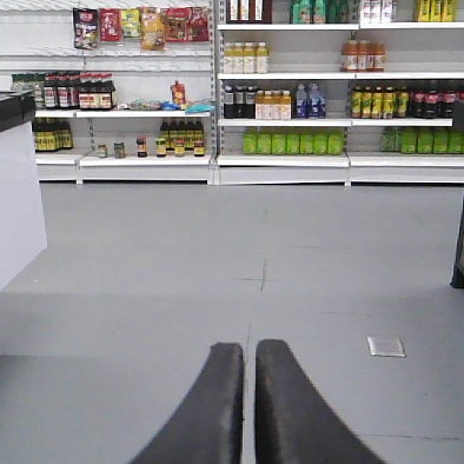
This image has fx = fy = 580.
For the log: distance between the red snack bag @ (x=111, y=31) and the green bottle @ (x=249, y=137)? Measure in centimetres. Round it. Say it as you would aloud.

One hundred seventeen centimetres.

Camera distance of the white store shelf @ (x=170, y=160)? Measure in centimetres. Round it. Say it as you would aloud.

Three hundred ninety-three centimetres.

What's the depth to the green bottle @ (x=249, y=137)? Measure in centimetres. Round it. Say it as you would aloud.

Three hundred ninety-eight centimetres.

